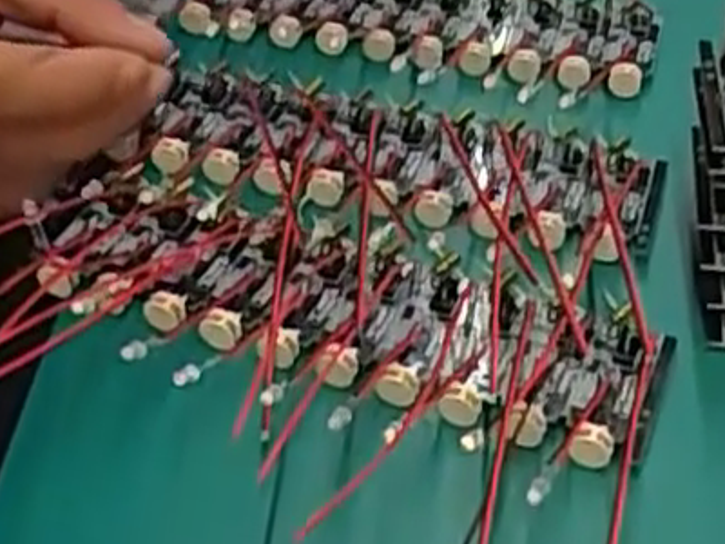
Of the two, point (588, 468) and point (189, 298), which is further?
point (189, 298)

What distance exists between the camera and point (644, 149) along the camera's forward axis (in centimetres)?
36.0

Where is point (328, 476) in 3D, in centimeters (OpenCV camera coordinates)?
(-0.7, 4.6, 29.2)

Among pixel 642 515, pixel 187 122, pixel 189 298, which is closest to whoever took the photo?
pixel 642 515

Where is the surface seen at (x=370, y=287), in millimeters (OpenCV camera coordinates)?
(2, 4, 323)

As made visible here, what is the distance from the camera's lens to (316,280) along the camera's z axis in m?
0.324

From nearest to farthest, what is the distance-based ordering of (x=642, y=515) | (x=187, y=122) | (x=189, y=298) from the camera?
(x=642, y=515) → (x=189, y=298) → (x=187, y=122)

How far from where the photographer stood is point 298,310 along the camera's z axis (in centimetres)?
31.8

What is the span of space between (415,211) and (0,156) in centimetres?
11.2

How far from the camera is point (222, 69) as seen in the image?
38.7 cm

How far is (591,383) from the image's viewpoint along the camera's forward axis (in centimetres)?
30.0

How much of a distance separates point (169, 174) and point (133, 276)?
0.041 meters

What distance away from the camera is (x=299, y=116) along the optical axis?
0.373m

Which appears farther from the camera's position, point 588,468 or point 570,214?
point 570,214

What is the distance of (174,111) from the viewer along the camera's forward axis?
1.229ft

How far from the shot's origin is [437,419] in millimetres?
297

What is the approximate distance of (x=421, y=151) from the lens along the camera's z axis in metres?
0.362

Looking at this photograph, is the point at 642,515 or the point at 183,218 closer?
the point at 642,515

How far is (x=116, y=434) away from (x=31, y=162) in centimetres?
9.5

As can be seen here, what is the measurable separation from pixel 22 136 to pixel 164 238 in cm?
4.5

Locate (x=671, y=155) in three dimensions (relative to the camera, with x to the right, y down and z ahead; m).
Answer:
(0.089, -0.033, 0.355)

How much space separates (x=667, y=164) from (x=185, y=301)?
5.57 inches

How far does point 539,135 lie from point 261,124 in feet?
0.268
